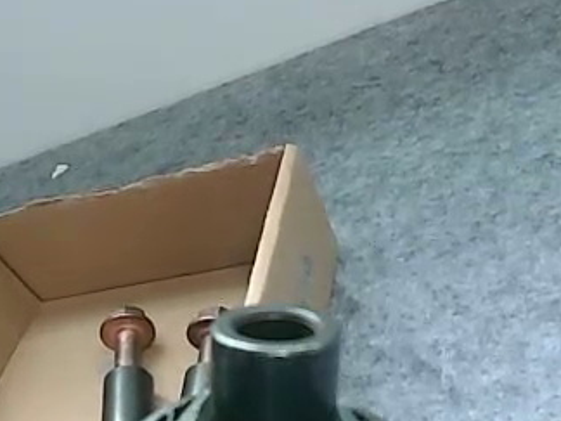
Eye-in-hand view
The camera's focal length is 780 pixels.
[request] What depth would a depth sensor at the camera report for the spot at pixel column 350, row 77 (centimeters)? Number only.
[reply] 42.0
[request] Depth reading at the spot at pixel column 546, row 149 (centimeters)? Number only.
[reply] 31.3
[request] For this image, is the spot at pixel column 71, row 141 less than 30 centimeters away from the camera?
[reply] no
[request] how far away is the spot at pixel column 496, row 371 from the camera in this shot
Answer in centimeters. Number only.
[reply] 24.1
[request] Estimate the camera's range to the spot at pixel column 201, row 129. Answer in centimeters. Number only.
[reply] 43.8
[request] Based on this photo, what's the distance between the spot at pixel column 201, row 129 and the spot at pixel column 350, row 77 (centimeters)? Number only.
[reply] 8.7
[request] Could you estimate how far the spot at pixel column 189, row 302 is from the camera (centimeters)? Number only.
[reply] 32.4
